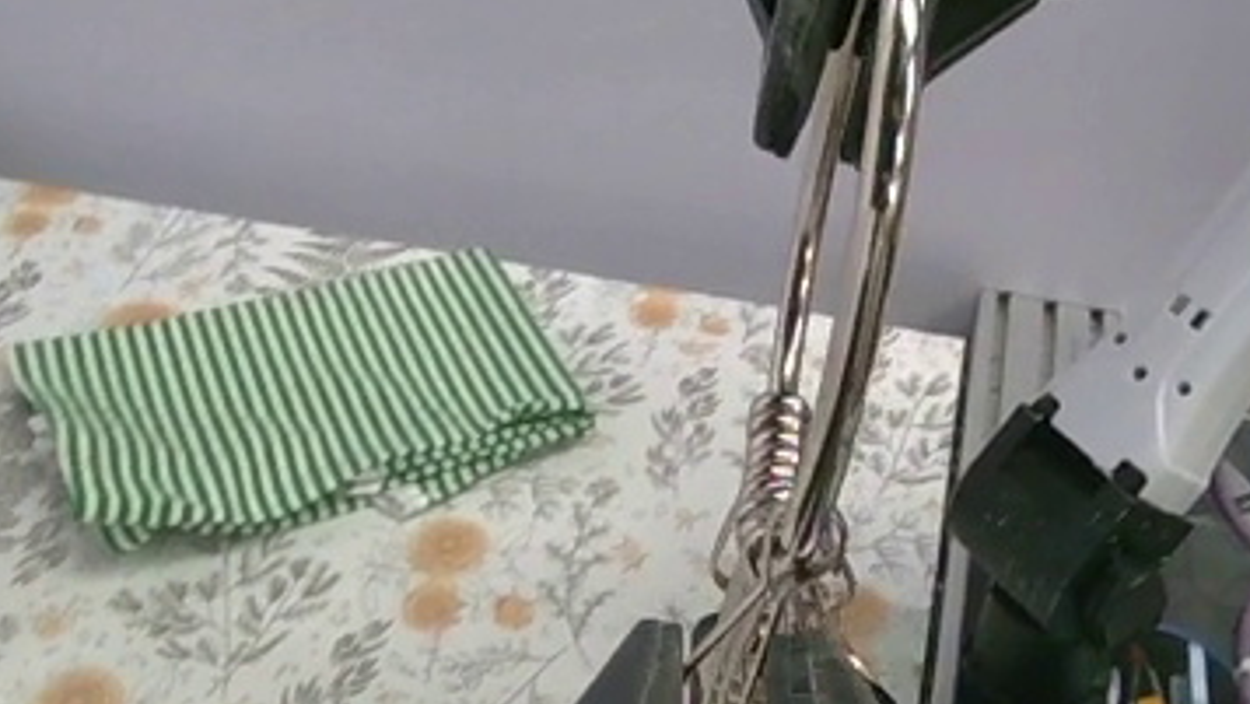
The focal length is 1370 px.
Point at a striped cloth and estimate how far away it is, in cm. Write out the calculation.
Position in the image: (309, 397)
Endpoints: (56, 458), (556, 350)
Span in the image = √((556 − 56)² + (458 − 350)²) = 512 px
Actual span ≈ 26.2 cm
Depth = focal length × actual span ÷ span in the image = 1370 × 26.2 ÷ 512 = 70.1 cm
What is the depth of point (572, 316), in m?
0.827
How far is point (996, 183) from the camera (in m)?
0.831
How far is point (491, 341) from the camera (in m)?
0.779
